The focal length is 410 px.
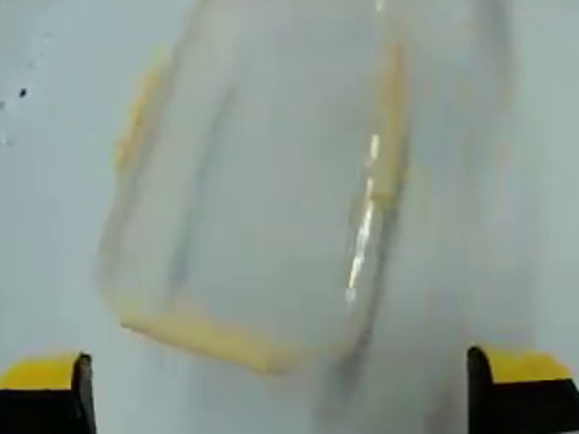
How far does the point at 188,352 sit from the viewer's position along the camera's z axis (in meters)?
0.21

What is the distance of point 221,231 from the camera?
0.22m

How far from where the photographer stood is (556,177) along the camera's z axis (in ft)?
0.59

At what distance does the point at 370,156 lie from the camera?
21.2 centimetres

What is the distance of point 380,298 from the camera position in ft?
0.63

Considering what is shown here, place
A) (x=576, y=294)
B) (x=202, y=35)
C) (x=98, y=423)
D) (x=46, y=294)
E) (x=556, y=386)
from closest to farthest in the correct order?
1. (x=556, y=386)
2. (x=576, y=294)
3. (x=98, y=423)
4. (x=46, y=294)
5. (x=202, y=35)

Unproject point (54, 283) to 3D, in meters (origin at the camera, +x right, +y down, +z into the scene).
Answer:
(-0.162, 0.050, 0.247)

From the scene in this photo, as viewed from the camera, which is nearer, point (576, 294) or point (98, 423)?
point (576, 294)

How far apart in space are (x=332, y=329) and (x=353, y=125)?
109 millimetres

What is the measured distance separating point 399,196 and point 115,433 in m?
0.21

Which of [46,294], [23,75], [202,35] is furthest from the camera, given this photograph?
[23,75]

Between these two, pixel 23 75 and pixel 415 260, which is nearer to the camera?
pixel 415 260

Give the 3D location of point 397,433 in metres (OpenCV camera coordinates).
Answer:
(0.051, 0.104, 0.170)

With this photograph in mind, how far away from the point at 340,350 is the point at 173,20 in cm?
26.7

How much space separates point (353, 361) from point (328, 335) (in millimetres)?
18

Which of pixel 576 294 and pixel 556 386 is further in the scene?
pixel 576 294

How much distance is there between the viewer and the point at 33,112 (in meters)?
0.31

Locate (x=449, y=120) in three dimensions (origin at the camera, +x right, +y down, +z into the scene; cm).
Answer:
(8.8, -5.1, 20.5)

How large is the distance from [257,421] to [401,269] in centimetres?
10.5

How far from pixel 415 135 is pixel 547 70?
3.77 inches

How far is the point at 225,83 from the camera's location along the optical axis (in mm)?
253

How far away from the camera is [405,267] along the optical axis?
0.19 metres

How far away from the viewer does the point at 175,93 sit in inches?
10.34
